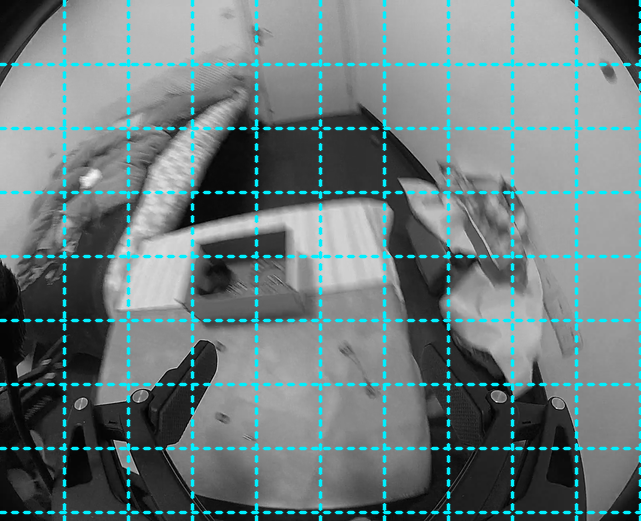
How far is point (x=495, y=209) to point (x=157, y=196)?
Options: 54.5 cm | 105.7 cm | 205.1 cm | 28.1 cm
105.7 cm

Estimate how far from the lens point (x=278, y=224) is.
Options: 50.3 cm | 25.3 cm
50.3 cm

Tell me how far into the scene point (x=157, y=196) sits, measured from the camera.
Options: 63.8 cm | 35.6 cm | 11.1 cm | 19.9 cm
63.8 cm

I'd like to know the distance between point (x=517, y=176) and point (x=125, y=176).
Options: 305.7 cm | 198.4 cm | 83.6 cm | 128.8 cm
128.8 cm

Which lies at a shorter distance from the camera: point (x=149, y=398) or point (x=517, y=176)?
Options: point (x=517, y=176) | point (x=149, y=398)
point (x=149, y=398)

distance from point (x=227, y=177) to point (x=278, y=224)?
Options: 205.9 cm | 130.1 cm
130.1 cm

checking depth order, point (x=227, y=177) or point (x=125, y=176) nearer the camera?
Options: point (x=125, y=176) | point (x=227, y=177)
point (x=125, y=176)

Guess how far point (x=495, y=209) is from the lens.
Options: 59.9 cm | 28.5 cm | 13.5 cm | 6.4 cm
59.9 cm

